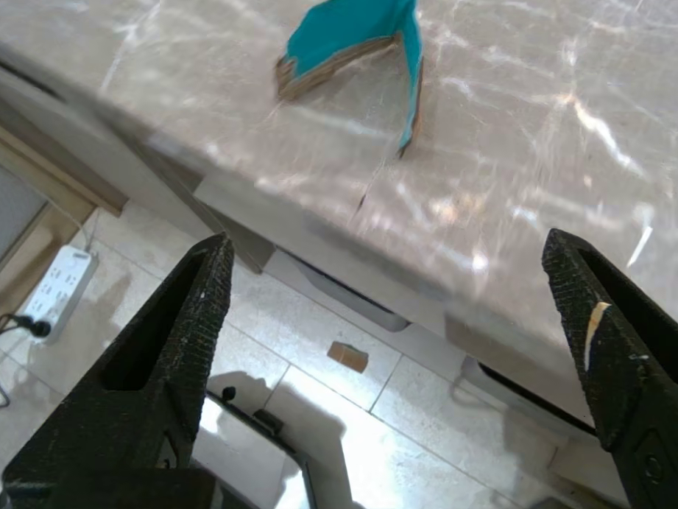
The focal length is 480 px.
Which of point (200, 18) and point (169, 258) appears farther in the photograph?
point (169, 258)

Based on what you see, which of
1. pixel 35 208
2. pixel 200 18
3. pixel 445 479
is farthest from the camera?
pixel 35 208

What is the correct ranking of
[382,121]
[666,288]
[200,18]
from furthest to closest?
[200,18] > [382,121] > [666,288]

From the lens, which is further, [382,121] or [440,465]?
[440,465]

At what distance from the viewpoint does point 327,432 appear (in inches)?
39.44

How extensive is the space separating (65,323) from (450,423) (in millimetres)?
905

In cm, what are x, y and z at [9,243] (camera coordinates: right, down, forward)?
(-73.3, -2.5, 107.2)

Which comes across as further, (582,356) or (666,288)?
(666,288)

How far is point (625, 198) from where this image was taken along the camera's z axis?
198 millimetres

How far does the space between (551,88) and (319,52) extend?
0.356 feet

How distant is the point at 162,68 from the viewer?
9.64 inches

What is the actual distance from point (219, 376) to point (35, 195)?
1.896 feet

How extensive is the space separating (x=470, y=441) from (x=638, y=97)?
886 millimetres

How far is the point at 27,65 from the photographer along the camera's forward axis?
0.273 meters

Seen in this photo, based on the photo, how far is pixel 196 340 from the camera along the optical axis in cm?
9.2

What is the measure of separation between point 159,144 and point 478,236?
0.567 feet

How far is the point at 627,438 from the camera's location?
0.081 m

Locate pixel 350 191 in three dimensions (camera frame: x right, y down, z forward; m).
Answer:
(0.006, -0.028, 0.213)

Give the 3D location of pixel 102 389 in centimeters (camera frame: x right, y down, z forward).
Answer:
(-3.6, 2.1, 7.4)

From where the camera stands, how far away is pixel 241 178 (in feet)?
0.736

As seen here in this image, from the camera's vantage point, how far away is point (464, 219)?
7.99 inches

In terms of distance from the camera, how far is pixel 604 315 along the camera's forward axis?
0.088 m
